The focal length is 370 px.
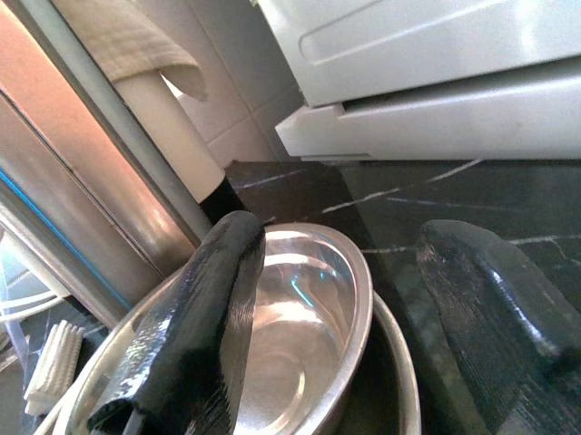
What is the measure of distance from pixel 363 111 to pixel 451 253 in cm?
33.2

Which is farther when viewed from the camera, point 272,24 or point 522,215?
point 272,24

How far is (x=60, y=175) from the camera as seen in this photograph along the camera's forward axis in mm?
233

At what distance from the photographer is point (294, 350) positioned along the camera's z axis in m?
0.184

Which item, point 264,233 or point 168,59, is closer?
point 264,233

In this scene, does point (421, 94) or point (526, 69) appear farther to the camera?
point (421, 94)

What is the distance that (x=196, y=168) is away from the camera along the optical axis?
0.390 m

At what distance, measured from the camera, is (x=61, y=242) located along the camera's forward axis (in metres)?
0.243

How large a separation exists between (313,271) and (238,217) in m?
0.105

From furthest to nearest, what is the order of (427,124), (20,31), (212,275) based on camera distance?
(427,124)
(20,31)
(212,275)

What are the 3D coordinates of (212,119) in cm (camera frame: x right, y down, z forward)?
(-12.0, -14.2, 55.1)

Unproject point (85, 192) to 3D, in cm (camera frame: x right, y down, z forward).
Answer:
(-13.9, -1.3, 24.3)

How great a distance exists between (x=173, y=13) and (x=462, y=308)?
0.545 meters

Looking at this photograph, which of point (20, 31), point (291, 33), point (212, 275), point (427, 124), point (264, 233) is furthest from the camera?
point (291, 33)

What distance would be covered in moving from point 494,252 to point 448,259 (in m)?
0.011

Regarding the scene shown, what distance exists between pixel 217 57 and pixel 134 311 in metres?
0.424

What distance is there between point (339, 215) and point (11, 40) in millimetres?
239

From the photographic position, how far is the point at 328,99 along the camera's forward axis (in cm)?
41.7

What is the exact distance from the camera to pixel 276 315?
203 mm

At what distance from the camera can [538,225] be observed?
0.192 meters

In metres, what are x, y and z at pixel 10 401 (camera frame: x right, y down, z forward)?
(-0.236, 0.160, 0.300)

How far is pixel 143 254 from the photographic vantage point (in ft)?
0.875

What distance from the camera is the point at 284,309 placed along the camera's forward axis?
0.663ft
